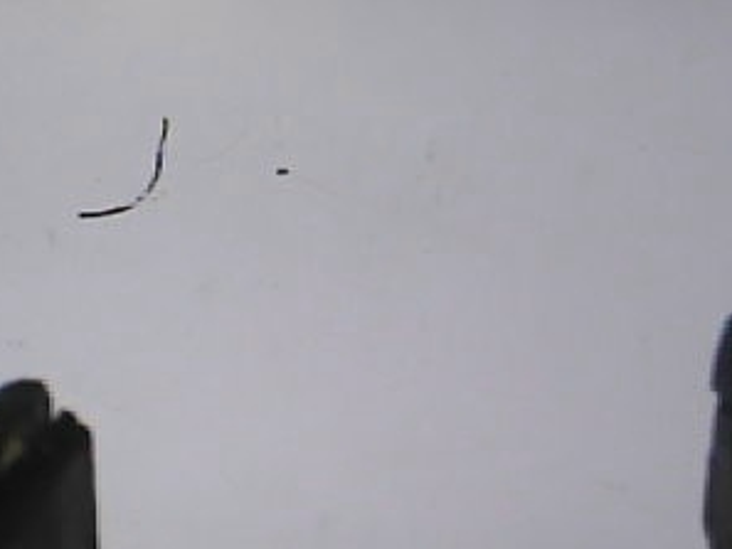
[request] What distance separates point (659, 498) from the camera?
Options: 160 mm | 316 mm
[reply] 316 mm
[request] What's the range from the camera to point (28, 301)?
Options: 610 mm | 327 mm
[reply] 327 mm
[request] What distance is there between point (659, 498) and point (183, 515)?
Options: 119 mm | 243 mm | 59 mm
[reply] 119 mm
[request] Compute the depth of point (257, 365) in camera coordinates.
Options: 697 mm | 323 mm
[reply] 323 mm
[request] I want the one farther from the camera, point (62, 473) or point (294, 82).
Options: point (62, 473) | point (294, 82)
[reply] point (294, 82)
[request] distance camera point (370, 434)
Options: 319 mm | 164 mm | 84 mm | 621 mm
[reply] 319 mm
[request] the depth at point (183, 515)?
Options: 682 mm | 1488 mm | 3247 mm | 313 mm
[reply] 313 mm
